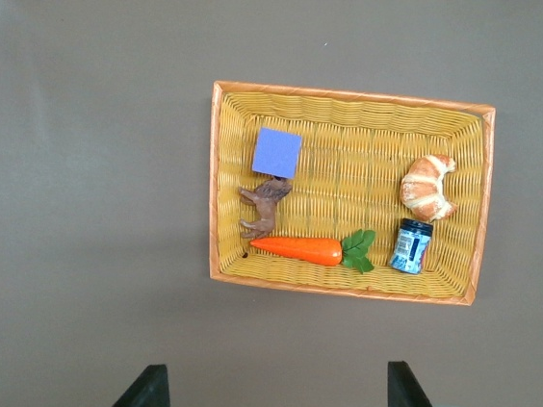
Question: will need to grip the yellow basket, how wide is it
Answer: My estimate is 395 millimetres.

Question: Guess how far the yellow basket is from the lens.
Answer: It's 576 millimetres away.

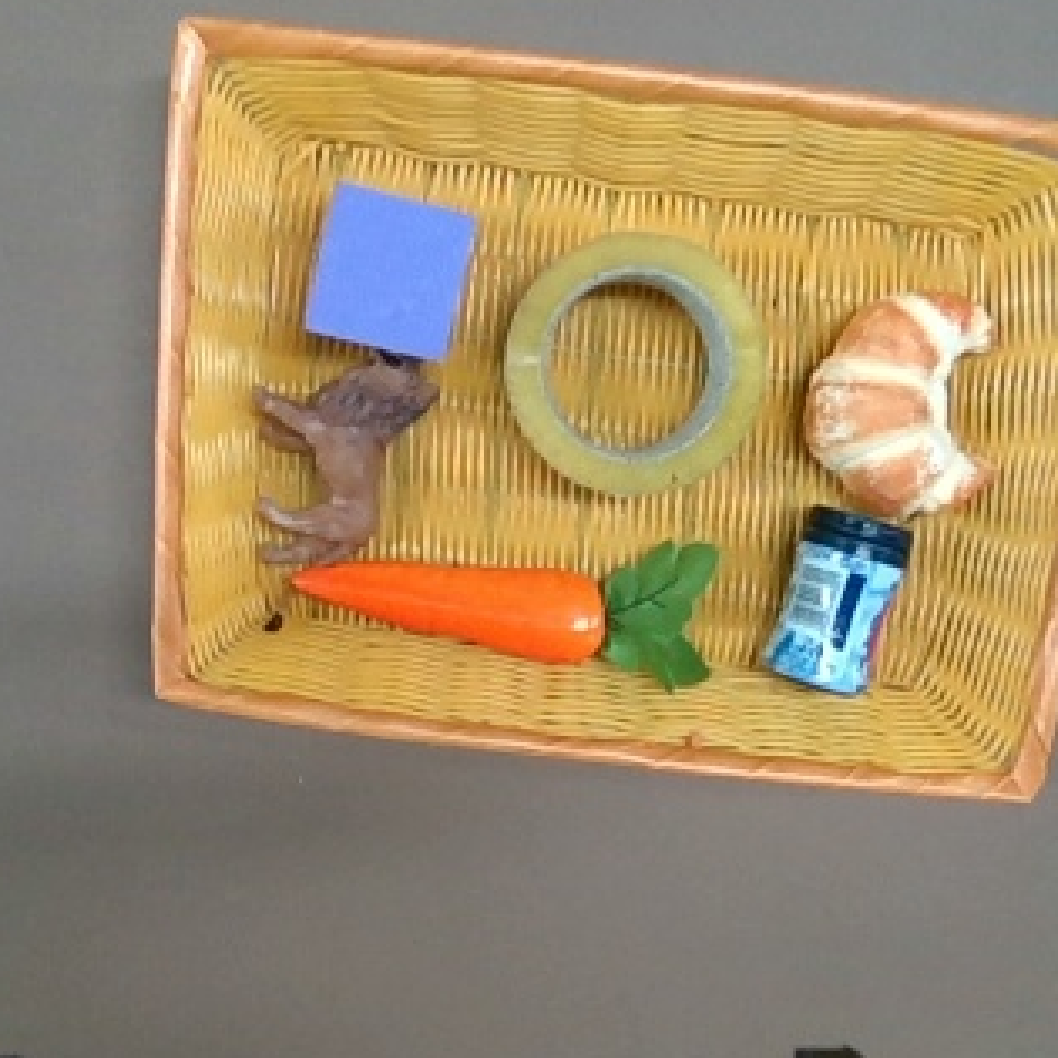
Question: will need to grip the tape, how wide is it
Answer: My estimate is 110 millimetres.

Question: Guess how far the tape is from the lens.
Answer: It's 548 millimetres away.

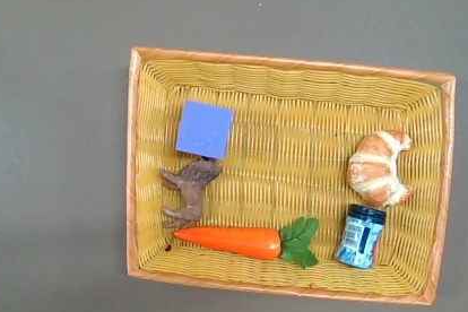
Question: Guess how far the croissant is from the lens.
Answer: It's 550 millimetres away.

